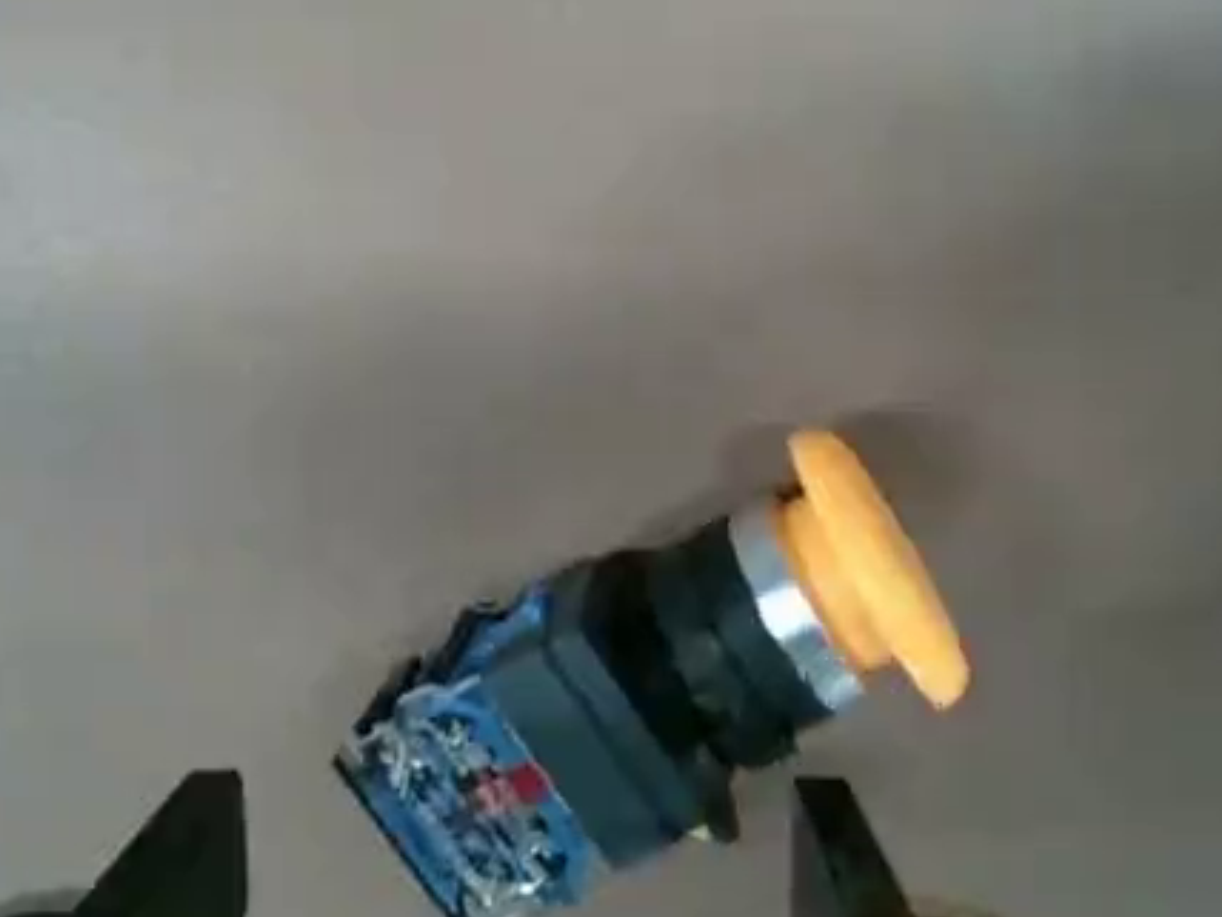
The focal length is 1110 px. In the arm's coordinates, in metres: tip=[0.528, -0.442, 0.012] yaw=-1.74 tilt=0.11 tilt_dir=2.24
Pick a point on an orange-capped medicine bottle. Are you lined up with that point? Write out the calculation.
Orange-capped medicine bottle: at (620, 704)
Spot straight below the gripper: (522, 806)
Gap right in the image ≈ 0.015 m
Gap up in the image ≈ 0.022 m
Image right, in the arm's axes = (cos(yaw), sin(yaw)) = (cos(-1.74), sin(-1.74)) = (-0.168, -0.986)
Image up, in the arm's axes = (-sin(yaw), cos(yaw)) = (0.986, -0.168)
Move = gap right · image right + gap up · image up = 0.015 · (-0.168, -0.986) + 0.022 · (0.986, -0.168) = (0.019, -0.018) m
Goal = tip + move = (0.528, -0.442) + (0.019, -0.018) = (0.547, -0.460) m
Distance to move = √(0.019² + (-0.018)²) = 0.026 m
Lined up (within 0.02 m)? 0.026 ≥ 0.02, so no
